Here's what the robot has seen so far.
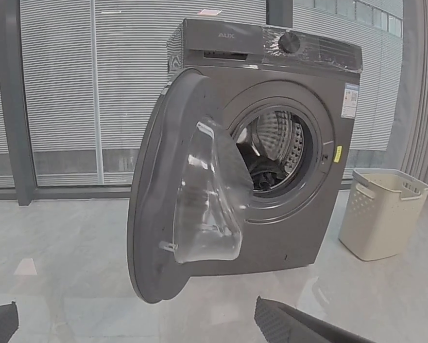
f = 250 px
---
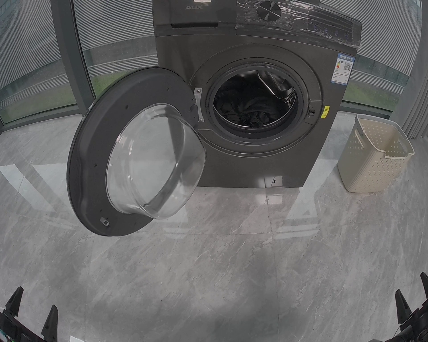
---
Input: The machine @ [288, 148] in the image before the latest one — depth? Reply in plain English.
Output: It's 94.2 cm away.
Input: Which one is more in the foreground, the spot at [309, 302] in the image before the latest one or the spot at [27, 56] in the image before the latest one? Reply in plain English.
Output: The closer one is the spot at [309, 302] in the image before the latest one.
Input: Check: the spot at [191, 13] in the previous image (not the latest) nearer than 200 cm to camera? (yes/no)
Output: yes
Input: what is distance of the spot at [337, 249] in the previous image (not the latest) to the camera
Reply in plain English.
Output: About 116.6 cm from the camera.
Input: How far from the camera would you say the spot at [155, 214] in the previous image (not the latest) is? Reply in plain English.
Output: Depth: 30.3 cm.
